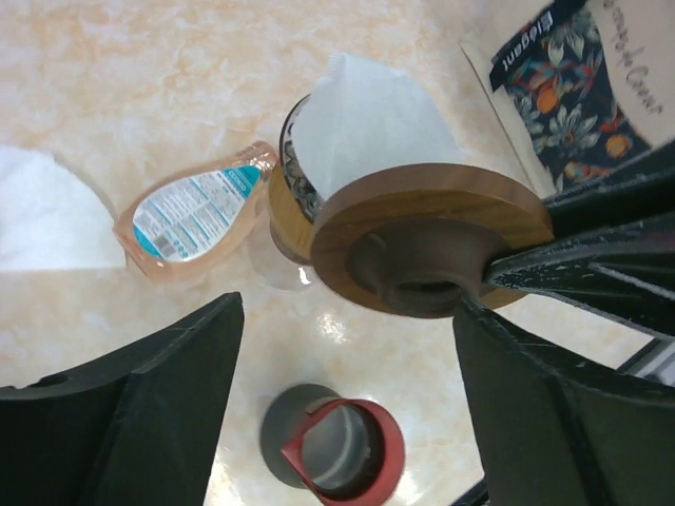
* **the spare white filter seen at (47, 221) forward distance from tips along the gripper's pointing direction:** 16.9 cm
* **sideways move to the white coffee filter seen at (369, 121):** Right: 1.5 cm
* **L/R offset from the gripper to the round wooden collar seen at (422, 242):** Right: 2.8 cm
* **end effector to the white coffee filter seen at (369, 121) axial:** 15.5 cm
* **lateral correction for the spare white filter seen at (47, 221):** Left: 26.3 cm
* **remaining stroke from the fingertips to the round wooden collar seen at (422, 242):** 2.0 cm
